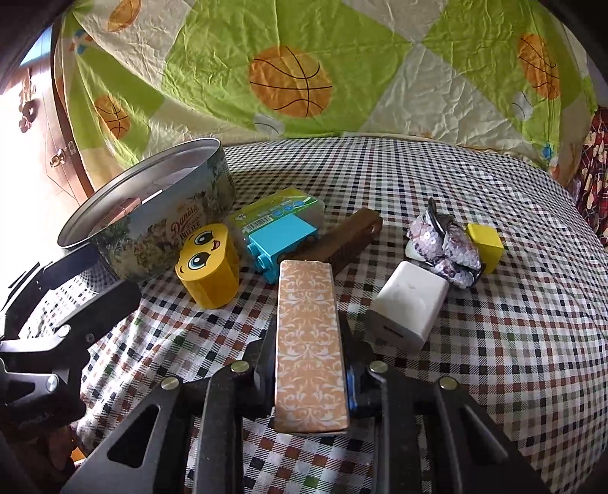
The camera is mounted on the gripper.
| true distance the patterned box seen at x=310, y=342 to the checked cloth seen at x=494, y=342 | 123 millimeters |
| the patterned box measured width | 25 millimeters |
| more distant of the checked cloth / the patterned box | The checked cloth |
